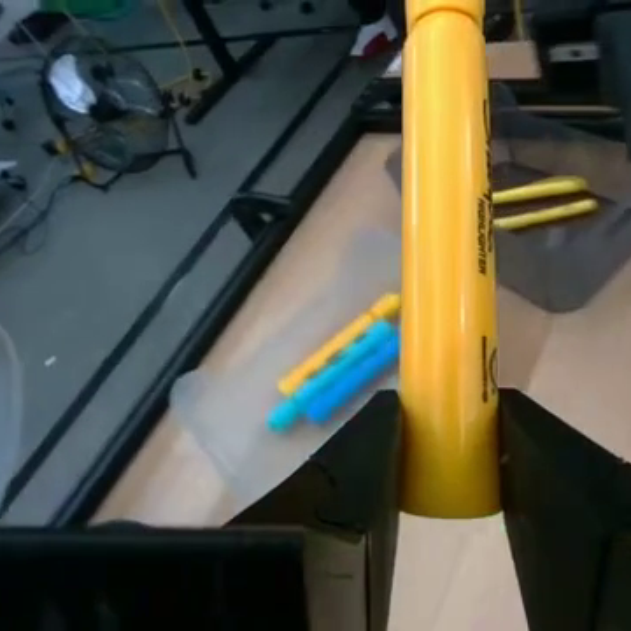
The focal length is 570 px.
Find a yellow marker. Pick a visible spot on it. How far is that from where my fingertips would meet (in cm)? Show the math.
Where the fingertips would meet: pixel (444, 419), depth ~ 11.0 cm
Yellow marker: pixel (449, 263), depth ~ 10.8 cm
Ahead = object depth - fingertip depth = 10.8 - 11.0 = -0.2 cm
Right of the fingertips ~ 0.1 cm
Down from the fingertips ~ -3.0 cm
Total distance = sqrt(ahead**2 + right**2 + down**2) = sqrt((-0.2)**2 + 0.1**2 + (-3.0)**2) = 3.0 cm
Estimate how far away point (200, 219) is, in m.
2.208
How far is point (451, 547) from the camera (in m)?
0.353
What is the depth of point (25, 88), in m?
3.682
